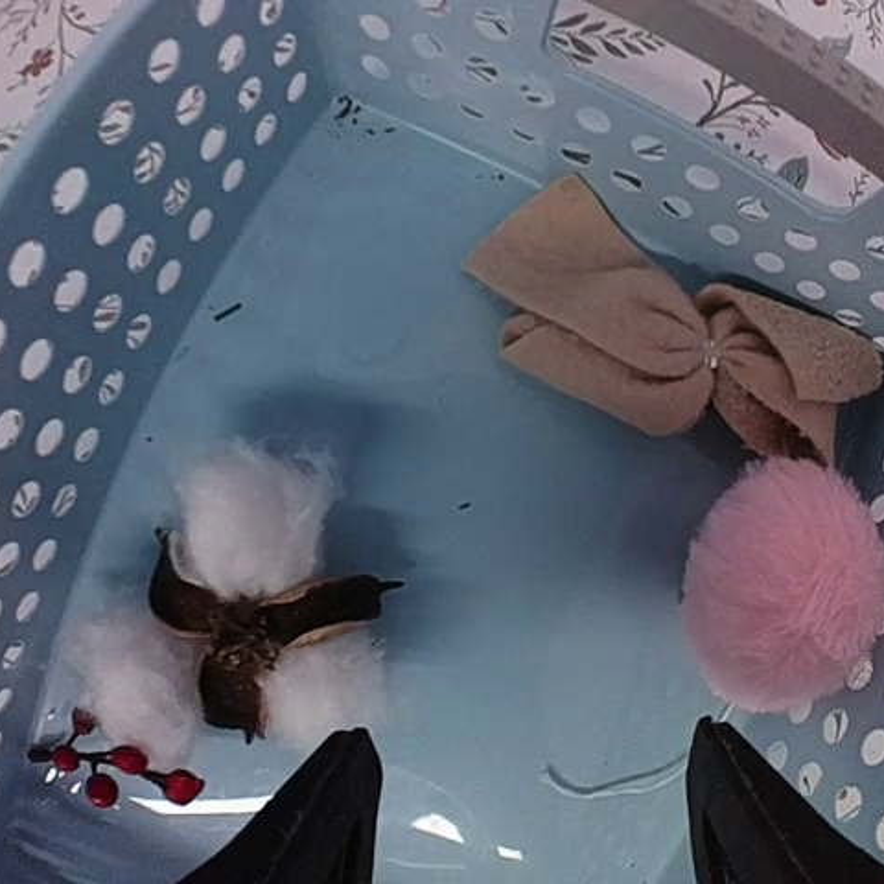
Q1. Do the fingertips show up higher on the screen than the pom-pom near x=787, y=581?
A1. No.

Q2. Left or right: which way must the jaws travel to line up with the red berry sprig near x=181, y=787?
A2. The answer is left.

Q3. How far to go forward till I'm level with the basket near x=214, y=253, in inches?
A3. Roughly 3.6in.

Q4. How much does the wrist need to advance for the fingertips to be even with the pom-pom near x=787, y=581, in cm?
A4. Approximately 3.7cm.

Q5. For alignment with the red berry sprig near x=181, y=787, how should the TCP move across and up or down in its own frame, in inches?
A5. Move the gripper 3.1in left and 1.3in down.

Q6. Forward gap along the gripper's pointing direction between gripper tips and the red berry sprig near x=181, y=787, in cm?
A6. 0.7cm more.

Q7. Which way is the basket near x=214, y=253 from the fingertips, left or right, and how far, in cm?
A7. 8.2cm left, more or less.

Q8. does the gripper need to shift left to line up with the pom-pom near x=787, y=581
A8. No

